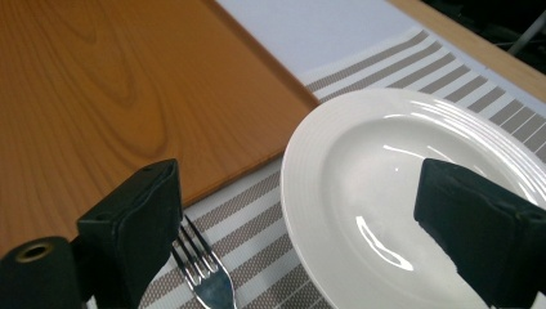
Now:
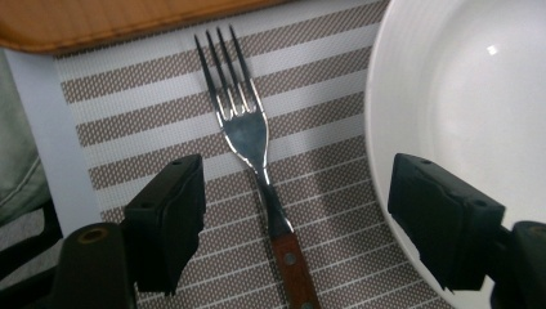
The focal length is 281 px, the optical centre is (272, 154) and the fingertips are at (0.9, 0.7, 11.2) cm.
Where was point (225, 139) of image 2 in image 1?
[199, 302]
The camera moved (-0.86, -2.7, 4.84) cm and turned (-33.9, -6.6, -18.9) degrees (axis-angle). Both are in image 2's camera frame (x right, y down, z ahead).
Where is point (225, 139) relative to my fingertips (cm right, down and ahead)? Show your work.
In image 1: (199, 302)
Lens distortion: small
Without the rotation = (199, 302) rotated by (33.9, 6.6, 18.9) degrees = (225, 103)
Parallax in y = 103 − 139 = -36 px
Pixels from centre = 103 − 154 = -51 px
Depth = (focal length × move down − pixels from centre × move ahead) ÷ parallax = (281 × (-2.7) − (-51) × 4.84) ÷ (-36) = (-758.7 − (-246.84)) ÷ (-36) = -511.86 ÷ (-36) = 14.2 cm
Right of the camera = (x − centre x) × depth ÷ focal length = (225 − 272) × 14.2 ÷ 281 = -2.4 cm
Down from the camera = (y − centre y) × depth ÷ focal length = (139 − 154) × 14.2 ÷ 281 = -0.8 cm
From the fingertips = (right, down, depth) − fingertips = (-2.4, -0.8, 14.2) − (0.9, 0.7, 11.2) = (-3.3, -1.5, 3.0) cm
Would the fingertips close on that exact spot? no
